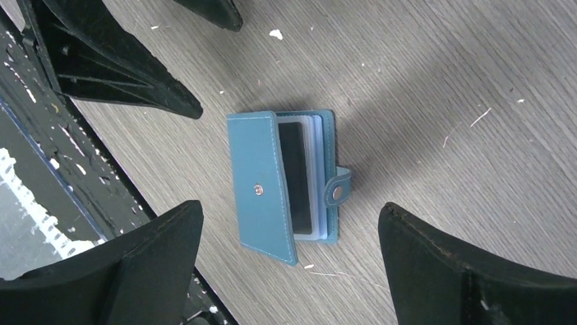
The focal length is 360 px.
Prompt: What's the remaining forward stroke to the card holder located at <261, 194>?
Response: 0.058 meters or so.

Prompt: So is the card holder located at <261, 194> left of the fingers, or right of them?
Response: Pretty sure it's left.

